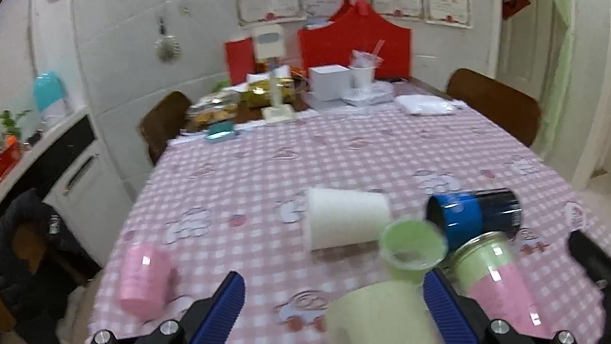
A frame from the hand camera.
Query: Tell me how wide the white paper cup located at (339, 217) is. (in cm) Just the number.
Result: 5.7
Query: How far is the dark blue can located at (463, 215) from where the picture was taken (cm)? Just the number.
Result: 24.0
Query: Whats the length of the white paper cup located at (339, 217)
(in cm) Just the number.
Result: 9.1
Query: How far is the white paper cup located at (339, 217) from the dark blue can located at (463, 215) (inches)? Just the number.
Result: 5.0
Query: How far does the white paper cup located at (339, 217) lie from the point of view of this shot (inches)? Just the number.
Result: 10.2
